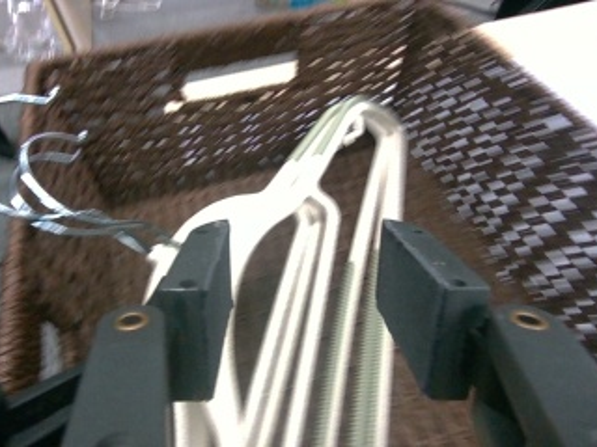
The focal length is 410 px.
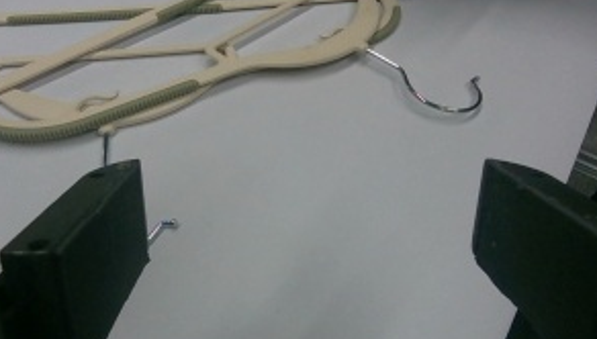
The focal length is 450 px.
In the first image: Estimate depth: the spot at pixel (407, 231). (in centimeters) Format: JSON {"value_cm": 9.5}
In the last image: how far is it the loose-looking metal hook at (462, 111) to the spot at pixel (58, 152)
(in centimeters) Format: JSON {"value_cm": 23.3}
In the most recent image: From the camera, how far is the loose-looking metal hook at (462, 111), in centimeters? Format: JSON {"value_cm": 27.5}
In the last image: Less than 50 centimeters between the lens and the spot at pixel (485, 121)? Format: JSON {"value": true}
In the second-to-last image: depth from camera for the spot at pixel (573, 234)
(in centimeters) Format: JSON {"value_cm": 22.4}
